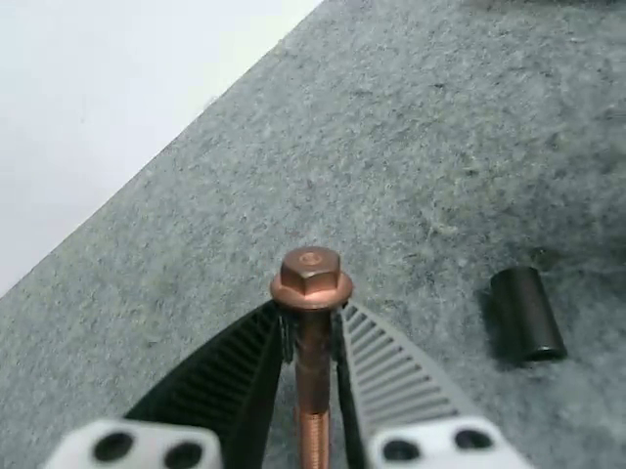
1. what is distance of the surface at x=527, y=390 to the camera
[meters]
Maybe 0.153 m.
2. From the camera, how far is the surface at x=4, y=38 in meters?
Approximately 0.341 m.
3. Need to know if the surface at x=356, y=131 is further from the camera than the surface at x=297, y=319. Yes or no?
yes
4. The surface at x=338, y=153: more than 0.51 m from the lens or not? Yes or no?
no
